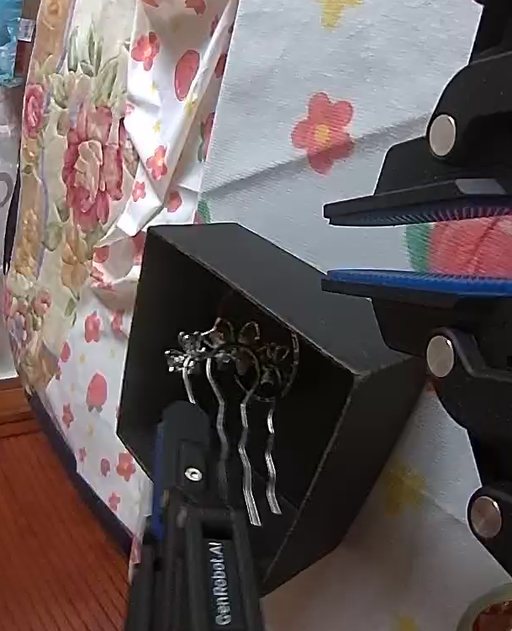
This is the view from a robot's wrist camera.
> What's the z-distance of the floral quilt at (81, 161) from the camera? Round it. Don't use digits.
Thirty-nine inches.
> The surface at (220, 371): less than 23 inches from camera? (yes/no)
Yes.
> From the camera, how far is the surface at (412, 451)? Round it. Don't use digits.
Eight inches.
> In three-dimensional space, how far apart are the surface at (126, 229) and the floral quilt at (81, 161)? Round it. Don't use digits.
Twelve inches.
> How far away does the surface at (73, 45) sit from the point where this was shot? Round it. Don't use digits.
Thirty-eight inches.
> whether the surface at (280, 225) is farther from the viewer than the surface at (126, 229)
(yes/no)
No.
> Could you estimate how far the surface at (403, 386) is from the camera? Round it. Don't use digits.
Seven inches.
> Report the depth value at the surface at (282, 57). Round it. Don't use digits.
Nine inches.
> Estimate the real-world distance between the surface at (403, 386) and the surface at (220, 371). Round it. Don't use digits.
Four inches.
